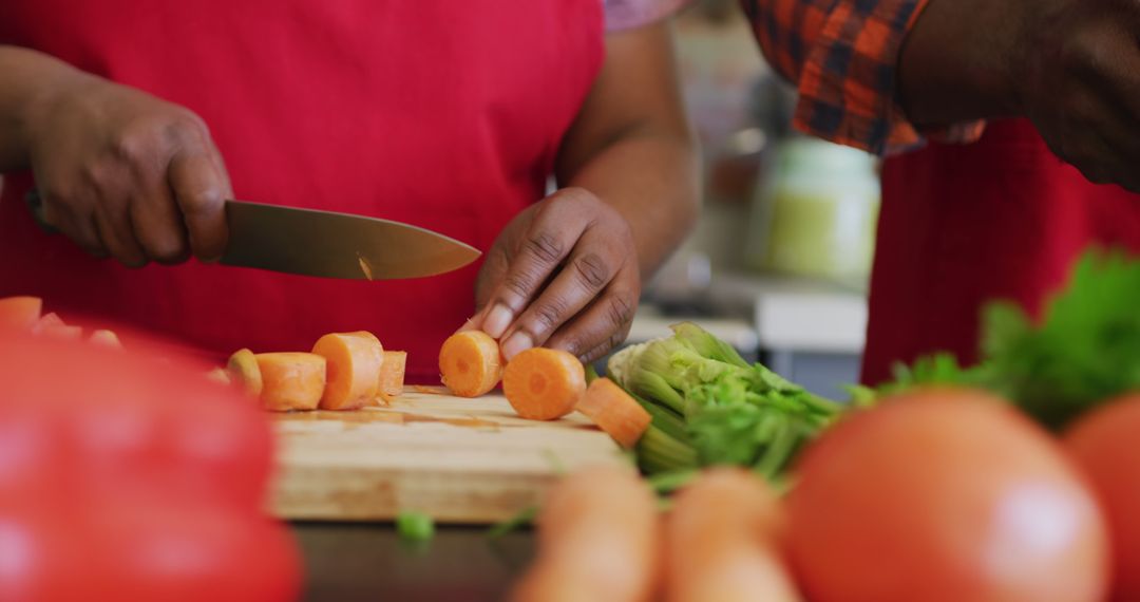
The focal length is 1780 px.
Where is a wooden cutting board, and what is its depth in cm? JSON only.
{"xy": [425, 459], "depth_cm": 95.2}
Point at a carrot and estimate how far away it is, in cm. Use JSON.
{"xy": [350, 369], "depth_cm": 110.4}
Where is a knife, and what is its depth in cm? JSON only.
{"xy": [327, 244], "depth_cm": 127.3}
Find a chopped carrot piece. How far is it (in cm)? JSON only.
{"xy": [544, 383], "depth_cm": 111.4}
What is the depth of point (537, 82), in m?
1.454
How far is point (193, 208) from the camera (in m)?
1.225
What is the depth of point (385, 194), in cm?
141.5
